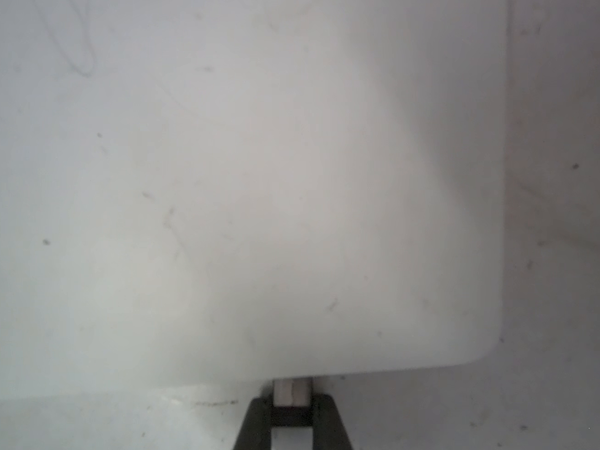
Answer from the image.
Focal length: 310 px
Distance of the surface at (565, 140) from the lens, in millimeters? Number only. 89
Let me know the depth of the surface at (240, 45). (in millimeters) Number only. 70
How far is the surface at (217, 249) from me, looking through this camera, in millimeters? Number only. 77
